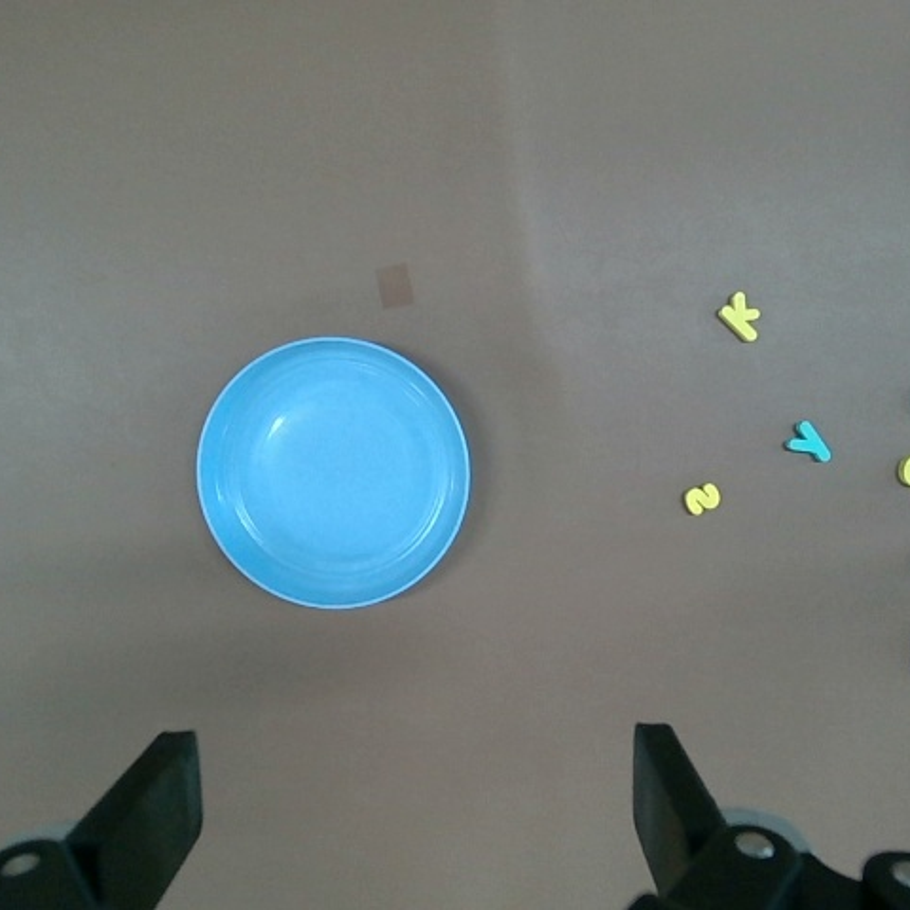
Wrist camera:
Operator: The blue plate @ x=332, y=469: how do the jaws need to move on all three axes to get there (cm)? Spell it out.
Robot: nine centimetres left / two centimetres up / thirty-nine centimetres forward
